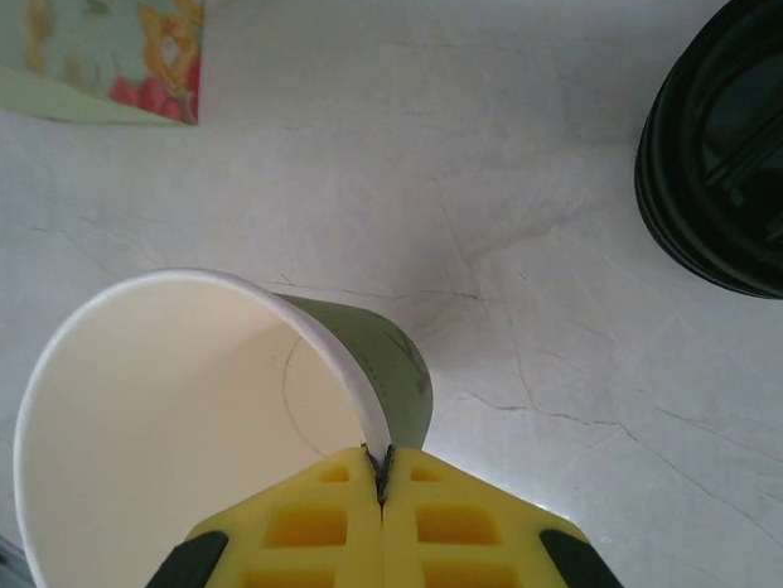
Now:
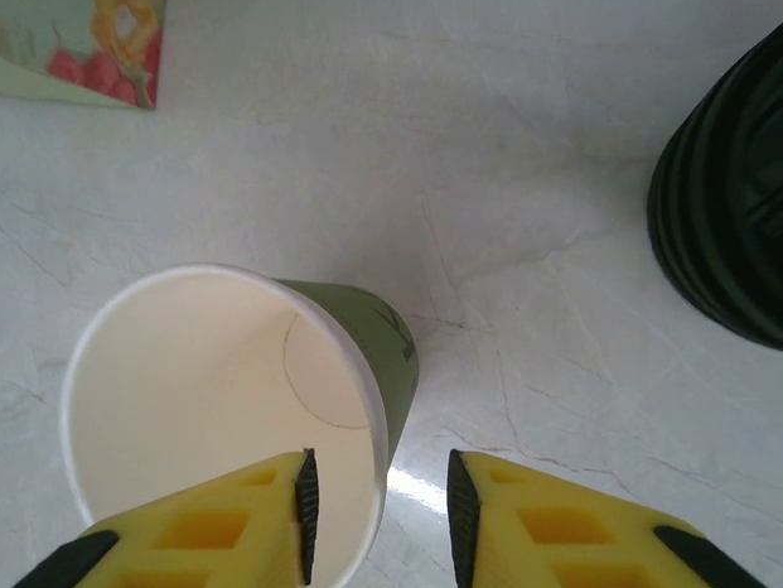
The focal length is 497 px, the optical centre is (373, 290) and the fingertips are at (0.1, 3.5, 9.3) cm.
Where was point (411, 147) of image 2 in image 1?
[422, 140]
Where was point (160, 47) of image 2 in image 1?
[199, 69]
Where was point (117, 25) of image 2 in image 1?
[164, 53]
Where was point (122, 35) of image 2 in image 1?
[168, 62]
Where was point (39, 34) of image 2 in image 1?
[104, 66]
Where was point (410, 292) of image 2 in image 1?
[428, 270]
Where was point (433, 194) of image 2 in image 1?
[444, 181]
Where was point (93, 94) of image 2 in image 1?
[147, 114]
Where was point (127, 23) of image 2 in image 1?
[172, 51]
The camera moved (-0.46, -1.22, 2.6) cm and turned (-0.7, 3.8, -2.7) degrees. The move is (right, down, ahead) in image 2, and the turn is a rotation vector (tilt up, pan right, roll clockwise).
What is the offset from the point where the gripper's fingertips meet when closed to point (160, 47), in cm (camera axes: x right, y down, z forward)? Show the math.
Match in image 1: (199, 69)
Lens distortion: small, but the point shifts too little to triangulate reliably
Depth: about 23.5 cm
Right of the camera: about -10.2 cm
Down from the camera: about -11.6 cm
Offset = (right, down, depth) - fingertips = (-10.2, -11.6, 23.5) - (0.1, 3.5, 9.3) = (-10.3, -15.1, 14.2) cm
Between the fingers? no
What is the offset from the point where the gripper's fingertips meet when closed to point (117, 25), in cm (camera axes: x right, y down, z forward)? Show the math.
Match in image 1: (164, 53)
Lens distortion: small
With the camera's turn undone = (164, 53) rotated by (0.7, -3.8, 2.7) degrees = (135, 27)
Shift in x = 135 - 117 = 18 px
Pixels from centre = 135 - 373 = -238 px
Depth = (focal length * move right - pixels from centre * move ahead) / shift = (497 * (-0.46) - (-238) * 2.6) / 18 = (-228.62 - (-618.8)) / 18 = 390.18 / 18 = 21.7 cm
Right of the camera: about -11.3 cm
Down from the camera: about -11.7 cm
Offset = (right, down, depth) - fingertips = (-11.3, -11.7, 21.7) - (0.1, 3.5, 9.3) = (-11.4, -15.2, 12.4) cm
Between the fingers? no
